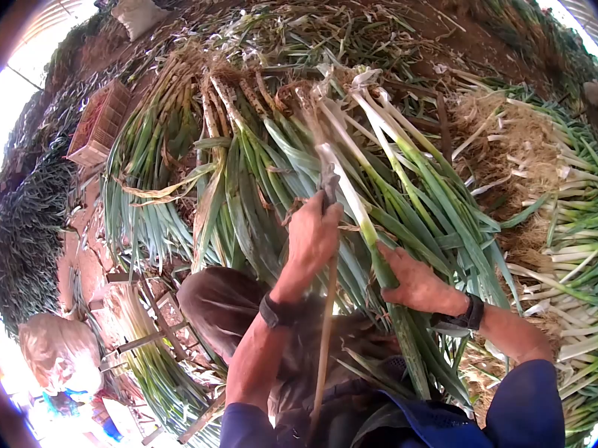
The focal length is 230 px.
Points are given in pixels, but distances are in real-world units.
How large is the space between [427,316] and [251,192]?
0.507 m

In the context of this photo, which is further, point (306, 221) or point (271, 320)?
point (306, 221)

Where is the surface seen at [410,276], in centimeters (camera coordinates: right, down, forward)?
(17.4, 8.2, 32.6)

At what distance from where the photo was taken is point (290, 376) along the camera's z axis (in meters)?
0.407

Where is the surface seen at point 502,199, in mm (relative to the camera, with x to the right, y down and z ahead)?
(835, -109, 666)

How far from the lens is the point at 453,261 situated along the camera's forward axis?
17.40 inches

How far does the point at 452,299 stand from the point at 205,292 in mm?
434

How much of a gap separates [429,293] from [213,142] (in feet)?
2.130

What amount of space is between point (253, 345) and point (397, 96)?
89.9cm

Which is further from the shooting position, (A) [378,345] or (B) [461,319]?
(A) [378,345]

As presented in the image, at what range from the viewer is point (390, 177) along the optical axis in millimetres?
596

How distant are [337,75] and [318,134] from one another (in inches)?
11.54

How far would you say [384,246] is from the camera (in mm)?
400

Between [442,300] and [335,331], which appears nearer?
[442,300]

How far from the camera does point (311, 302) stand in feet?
1.440

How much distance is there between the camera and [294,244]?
34.2 cm

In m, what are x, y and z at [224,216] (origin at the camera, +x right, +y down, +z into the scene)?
(-0.212, -0.022, 0.634)

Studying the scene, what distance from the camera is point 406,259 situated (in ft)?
1.195

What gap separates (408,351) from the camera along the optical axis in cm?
30.8

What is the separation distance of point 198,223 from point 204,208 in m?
0.053

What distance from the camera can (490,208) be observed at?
0.735 metres
